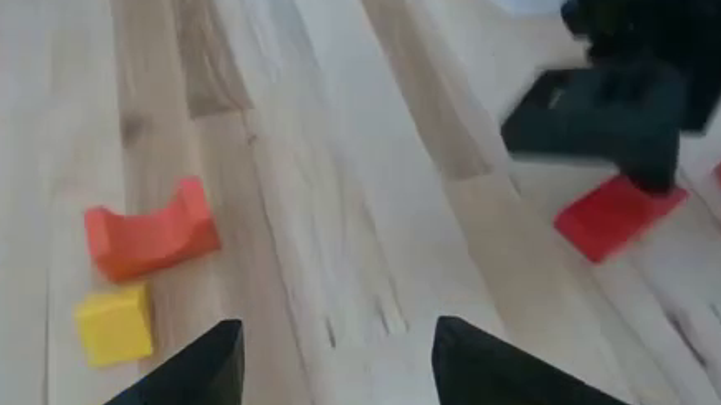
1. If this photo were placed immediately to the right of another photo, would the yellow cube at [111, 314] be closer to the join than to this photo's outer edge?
yes
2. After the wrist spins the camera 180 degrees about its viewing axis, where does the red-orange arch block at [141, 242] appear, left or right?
right
